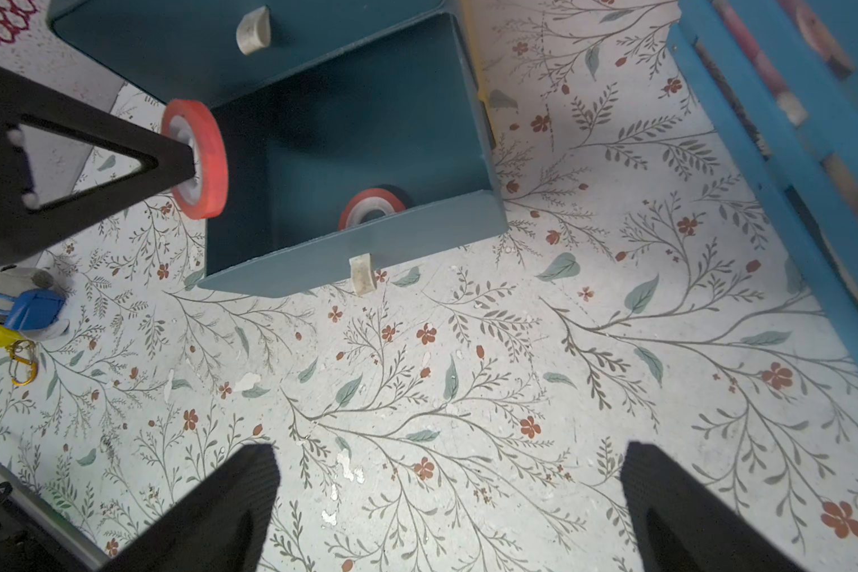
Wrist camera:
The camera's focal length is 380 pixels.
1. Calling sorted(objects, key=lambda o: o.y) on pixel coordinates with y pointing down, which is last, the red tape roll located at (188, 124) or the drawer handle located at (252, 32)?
the red tape roll
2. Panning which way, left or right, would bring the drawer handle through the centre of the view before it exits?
left
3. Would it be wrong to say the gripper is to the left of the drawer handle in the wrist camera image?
yes
